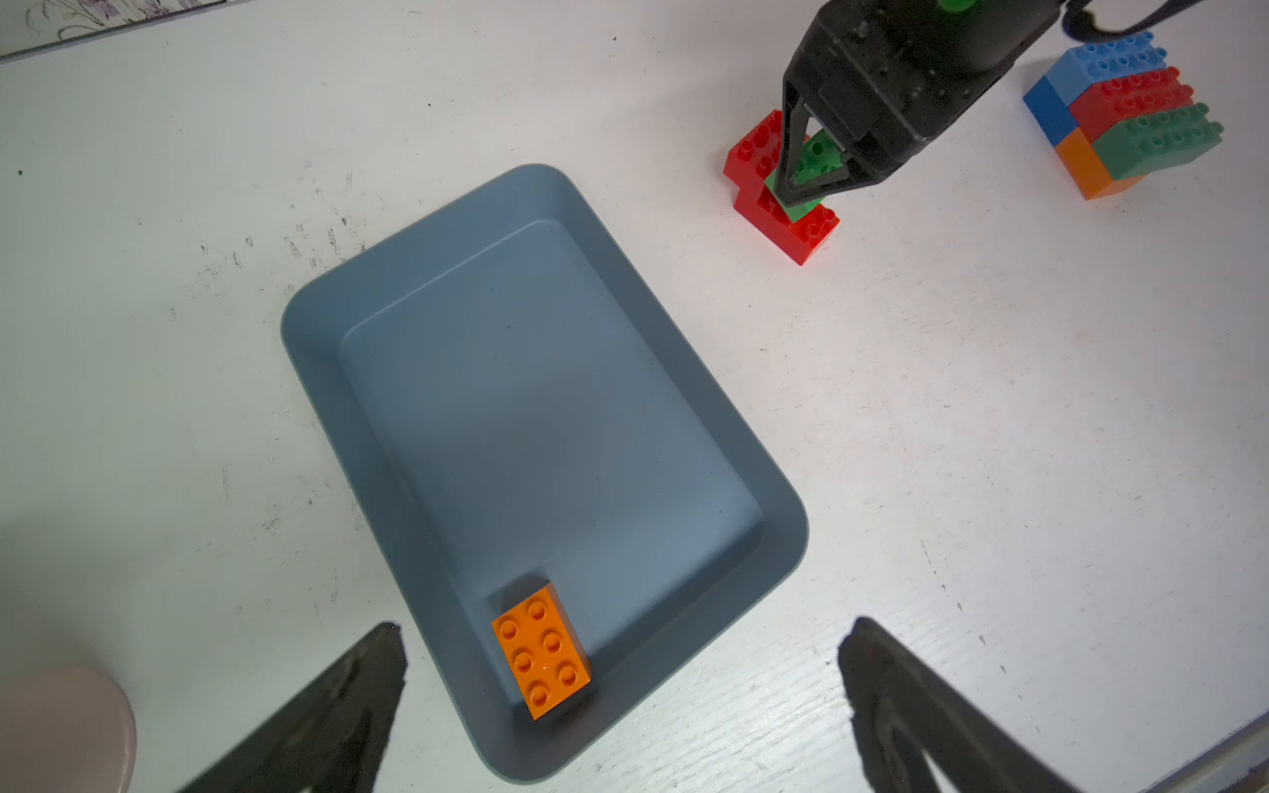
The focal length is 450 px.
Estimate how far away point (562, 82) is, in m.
0.354
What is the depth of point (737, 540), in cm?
25.9
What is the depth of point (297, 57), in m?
0.356
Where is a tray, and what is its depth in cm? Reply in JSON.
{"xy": [544, 444], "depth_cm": 27.2}
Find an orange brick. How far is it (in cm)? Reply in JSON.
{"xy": [535, 634], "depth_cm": 22.4}
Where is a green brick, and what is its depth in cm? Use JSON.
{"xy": [1147, 144], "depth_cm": 29.4}
